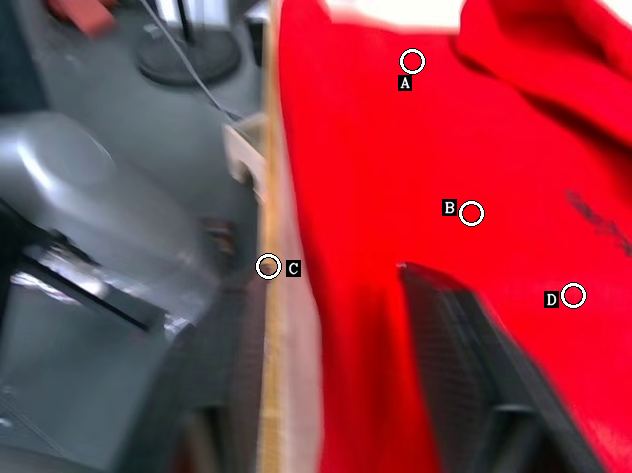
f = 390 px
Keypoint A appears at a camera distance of seventeen centimetres.
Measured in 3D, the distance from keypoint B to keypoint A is eight centimetres.
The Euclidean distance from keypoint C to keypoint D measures nine centimetres.
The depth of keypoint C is ten centimetres.
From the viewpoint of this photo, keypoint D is eleven centimetres away.
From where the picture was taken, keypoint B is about twelve centimetres away.
